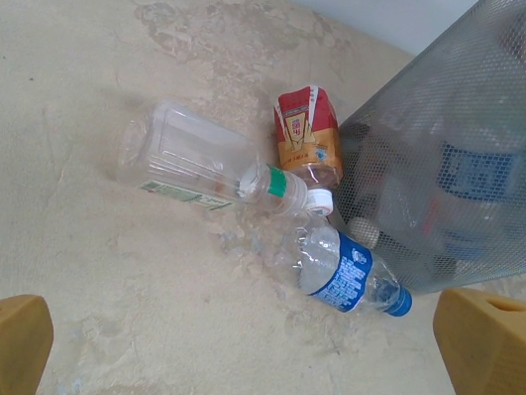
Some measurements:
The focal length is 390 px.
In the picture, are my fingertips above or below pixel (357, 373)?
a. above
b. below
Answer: a. above
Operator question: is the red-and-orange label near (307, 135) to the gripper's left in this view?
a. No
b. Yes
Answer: a. No
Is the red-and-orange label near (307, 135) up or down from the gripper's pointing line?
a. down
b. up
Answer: a. down
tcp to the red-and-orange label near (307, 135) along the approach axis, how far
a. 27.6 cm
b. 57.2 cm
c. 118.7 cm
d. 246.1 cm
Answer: a. 27.6 cm
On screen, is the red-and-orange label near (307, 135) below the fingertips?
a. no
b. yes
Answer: a. no
